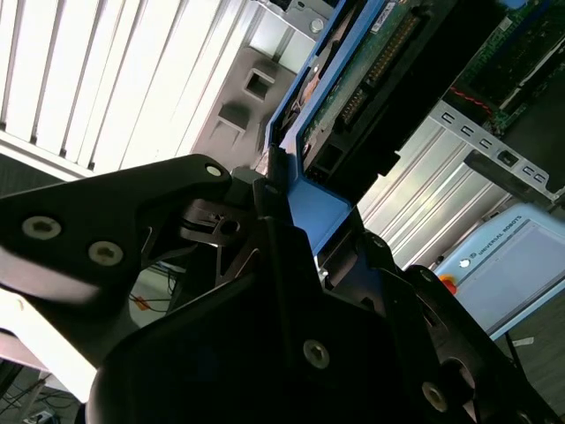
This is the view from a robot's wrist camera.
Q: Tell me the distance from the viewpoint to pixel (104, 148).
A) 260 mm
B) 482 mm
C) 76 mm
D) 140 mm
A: B)
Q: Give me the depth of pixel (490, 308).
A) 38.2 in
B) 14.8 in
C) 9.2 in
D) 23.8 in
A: D)
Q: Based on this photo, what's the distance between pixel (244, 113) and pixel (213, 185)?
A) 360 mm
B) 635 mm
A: A)
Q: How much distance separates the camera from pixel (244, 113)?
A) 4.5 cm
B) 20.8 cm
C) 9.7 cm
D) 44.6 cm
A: D)
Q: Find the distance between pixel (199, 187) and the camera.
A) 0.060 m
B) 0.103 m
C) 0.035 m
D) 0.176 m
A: B)
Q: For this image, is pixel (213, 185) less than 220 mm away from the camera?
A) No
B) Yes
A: B)
